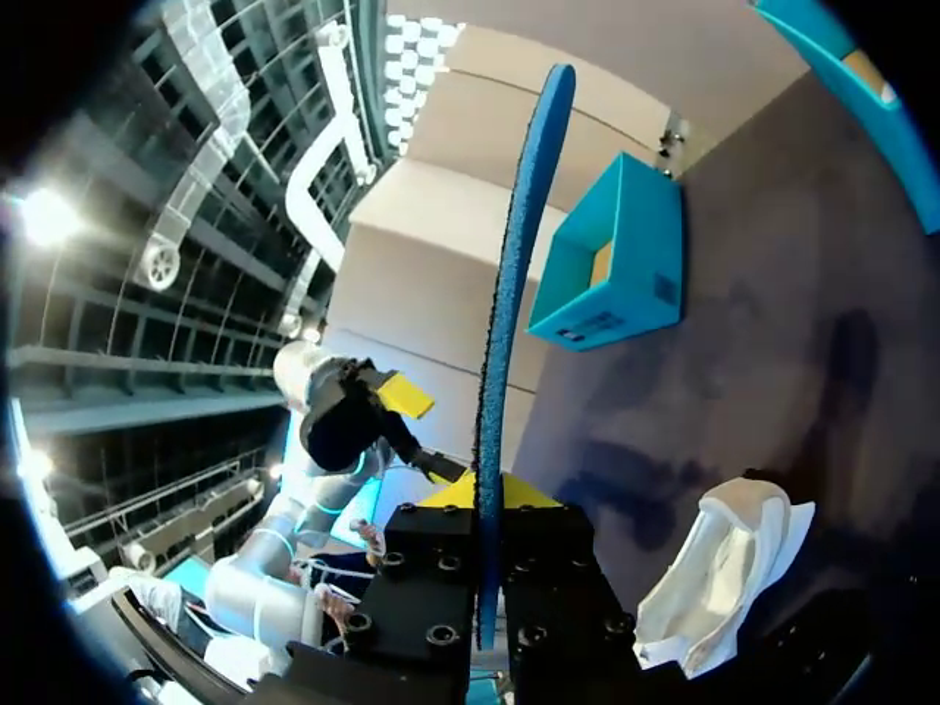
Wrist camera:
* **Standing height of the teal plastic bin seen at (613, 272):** 0.141 m
